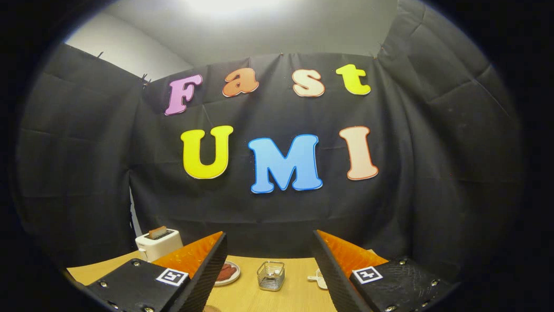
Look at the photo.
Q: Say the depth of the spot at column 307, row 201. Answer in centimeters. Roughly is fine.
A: ~75 cm
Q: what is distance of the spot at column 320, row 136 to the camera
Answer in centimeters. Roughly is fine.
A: ~82 cm
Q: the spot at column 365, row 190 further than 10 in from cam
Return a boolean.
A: True
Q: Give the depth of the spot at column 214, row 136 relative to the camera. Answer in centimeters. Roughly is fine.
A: ~86 cm
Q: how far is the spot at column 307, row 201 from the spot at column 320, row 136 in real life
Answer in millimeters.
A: ~360 mm
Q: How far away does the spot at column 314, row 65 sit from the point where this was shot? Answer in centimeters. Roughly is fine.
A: ~93 cm
